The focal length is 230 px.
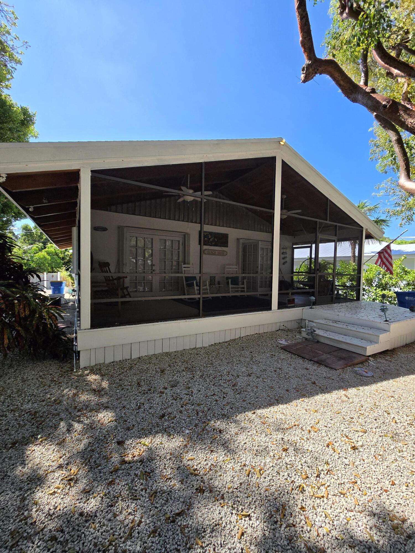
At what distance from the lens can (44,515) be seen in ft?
4.21

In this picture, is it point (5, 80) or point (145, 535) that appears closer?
point (145, 535)

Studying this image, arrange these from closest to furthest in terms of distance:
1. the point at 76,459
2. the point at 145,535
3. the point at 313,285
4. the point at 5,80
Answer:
the point at 145,535 → the point at 76,459 → the point at 313,285 → the point at 5,80

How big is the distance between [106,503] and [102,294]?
220 inches

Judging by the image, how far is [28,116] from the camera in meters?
10.7

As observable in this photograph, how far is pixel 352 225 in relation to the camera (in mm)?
6793

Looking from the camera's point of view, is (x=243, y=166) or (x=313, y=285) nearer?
(x=243, y=166)

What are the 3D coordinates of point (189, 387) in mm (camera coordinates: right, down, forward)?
(-218, 1342, 2760)

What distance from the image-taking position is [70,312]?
6.81 m

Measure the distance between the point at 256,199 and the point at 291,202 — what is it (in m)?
1.02

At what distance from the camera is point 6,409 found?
7.50ft

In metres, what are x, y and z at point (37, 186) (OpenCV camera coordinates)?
(-2.53, -1.34, 3.41)

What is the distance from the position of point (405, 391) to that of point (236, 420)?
226cm

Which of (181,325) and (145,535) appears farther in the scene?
(181,325)

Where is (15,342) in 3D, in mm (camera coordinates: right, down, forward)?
(-2537, 877, 3033)

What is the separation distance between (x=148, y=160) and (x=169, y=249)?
4.22 metres

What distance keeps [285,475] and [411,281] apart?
863cm

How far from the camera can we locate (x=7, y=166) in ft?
8.06

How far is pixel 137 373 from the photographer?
10.1 feet

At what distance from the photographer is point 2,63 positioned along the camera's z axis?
9812 mm

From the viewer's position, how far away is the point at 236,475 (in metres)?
1.57

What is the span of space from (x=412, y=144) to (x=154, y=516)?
10735 millimetres

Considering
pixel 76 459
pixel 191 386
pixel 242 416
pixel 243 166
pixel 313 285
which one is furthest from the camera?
pixel 313 285
